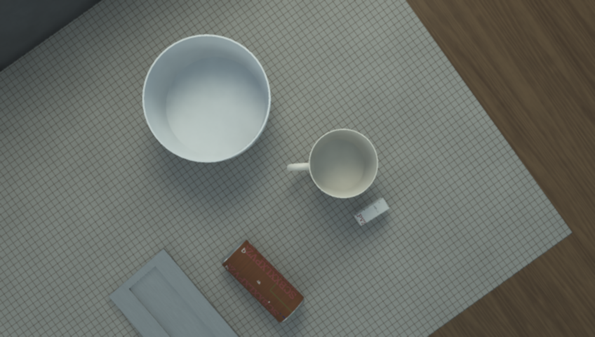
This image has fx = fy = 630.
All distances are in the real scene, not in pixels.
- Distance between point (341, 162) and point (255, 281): 23 centimeters
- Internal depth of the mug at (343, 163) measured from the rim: 9 centimeters
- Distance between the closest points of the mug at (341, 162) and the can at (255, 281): 12 centimeters
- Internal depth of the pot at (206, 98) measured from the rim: 10 centimeters
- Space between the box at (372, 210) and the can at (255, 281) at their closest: 14 centimeters
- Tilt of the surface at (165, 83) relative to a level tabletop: 79 degrees
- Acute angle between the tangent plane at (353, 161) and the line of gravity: 90 degrees
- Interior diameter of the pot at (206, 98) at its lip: 18 centimeters
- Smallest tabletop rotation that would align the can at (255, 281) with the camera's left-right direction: 45 degrees
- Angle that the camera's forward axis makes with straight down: 1 degree
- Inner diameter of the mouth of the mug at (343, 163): 10 centimeters
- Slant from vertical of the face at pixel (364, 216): 90 degrees
